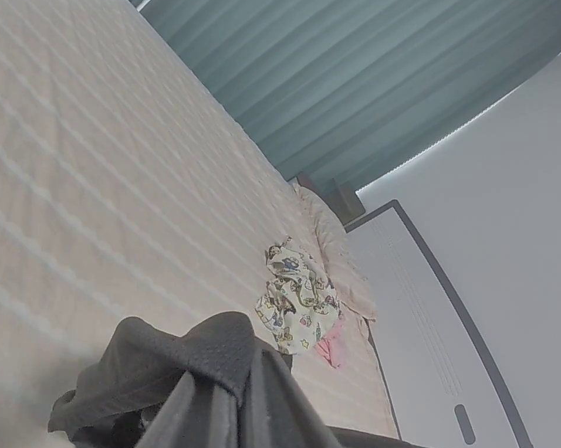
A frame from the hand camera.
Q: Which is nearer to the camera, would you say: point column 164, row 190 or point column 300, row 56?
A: point column 164, row 190
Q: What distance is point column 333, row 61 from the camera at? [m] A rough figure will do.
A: approx. 1.6 meters
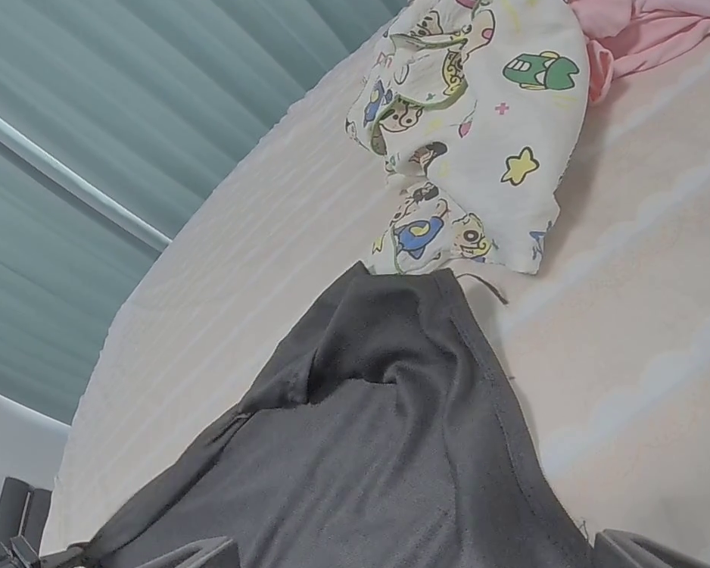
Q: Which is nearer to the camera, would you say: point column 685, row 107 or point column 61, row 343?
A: point column 685, row 107
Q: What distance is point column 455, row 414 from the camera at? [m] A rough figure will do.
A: approx. 0.2 meters
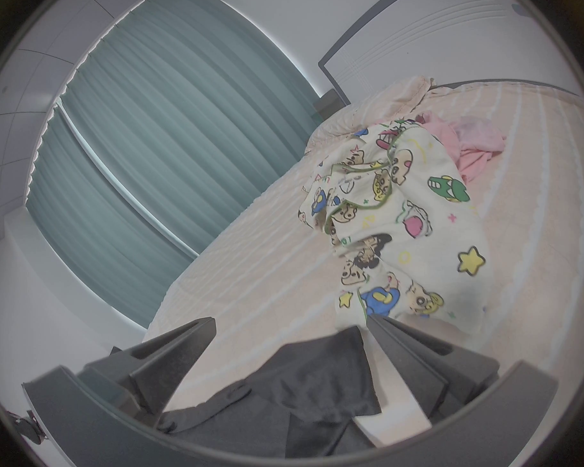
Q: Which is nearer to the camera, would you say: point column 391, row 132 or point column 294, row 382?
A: point column 294, row 382
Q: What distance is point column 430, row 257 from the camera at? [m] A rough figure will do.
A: approx. 0.1 meters
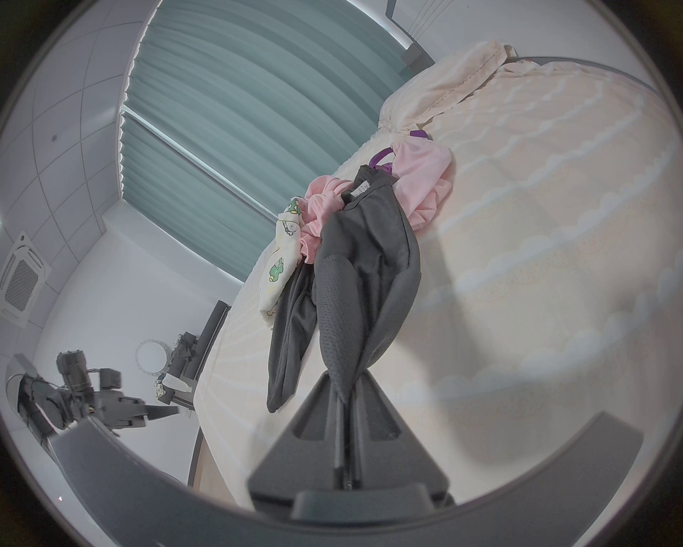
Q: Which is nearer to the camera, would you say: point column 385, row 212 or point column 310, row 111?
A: point column 385, row 212
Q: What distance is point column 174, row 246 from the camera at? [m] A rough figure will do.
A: approx. 2.2 meters
